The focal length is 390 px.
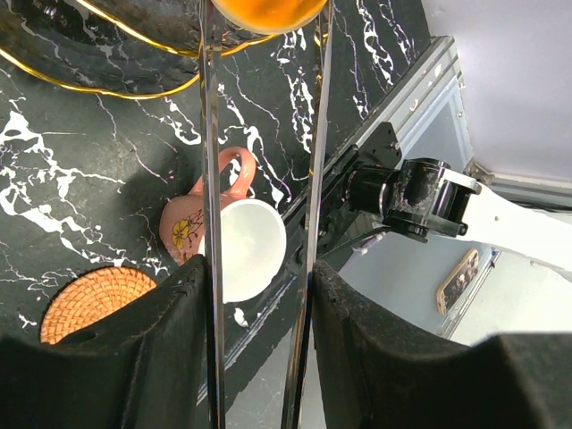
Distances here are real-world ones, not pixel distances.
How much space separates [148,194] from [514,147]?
0.630m

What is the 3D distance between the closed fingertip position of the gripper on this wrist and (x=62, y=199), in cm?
22.1

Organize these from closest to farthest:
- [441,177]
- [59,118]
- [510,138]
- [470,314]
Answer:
1. [59,118]
2. [441,177]
3. [510,138]
4. [470,314]

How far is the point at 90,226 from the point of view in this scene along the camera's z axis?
31.1cm

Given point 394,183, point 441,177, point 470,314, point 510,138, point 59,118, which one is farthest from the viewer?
point 470,314

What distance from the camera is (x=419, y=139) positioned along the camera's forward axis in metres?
0.614

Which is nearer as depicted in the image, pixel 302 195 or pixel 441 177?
pixel 441 177

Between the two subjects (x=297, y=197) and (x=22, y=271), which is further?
(x=297, y=197)

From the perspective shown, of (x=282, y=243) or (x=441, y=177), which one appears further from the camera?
(x=441, y=177)

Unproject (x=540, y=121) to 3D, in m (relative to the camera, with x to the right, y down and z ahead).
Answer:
(0.396, -0.144, 0.621)

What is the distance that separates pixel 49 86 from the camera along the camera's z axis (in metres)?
0.272

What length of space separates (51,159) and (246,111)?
0.608 ft

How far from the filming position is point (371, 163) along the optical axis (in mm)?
533

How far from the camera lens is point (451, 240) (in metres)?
0.771

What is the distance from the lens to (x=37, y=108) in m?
0.269

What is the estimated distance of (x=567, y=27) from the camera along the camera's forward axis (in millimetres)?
501

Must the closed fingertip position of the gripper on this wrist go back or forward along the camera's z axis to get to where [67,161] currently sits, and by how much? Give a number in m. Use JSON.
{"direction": "forward", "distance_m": 0.141}

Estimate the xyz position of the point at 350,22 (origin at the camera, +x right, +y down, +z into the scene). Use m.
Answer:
(0.076, -0.227, 0.462)

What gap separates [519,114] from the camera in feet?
2.076

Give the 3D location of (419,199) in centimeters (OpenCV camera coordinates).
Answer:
(14.0, -1.5, 41.5)

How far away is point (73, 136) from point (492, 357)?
322mm

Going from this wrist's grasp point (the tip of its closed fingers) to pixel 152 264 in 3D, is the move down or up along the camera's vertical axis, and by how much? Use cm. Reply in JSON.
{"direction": "down", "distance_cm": 2.7}

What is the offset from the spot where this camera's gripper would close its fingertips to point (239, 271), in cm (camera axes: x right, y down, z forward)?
(-2.5, 2.5, 15.1)

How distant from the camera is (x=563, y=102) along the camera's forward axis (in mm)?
576

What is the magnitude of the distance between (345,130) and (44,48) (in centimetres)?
33.8

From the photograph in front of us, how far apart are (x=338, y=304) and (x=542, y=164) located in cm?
72.5

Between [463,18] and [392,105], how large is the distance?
167 millimetres
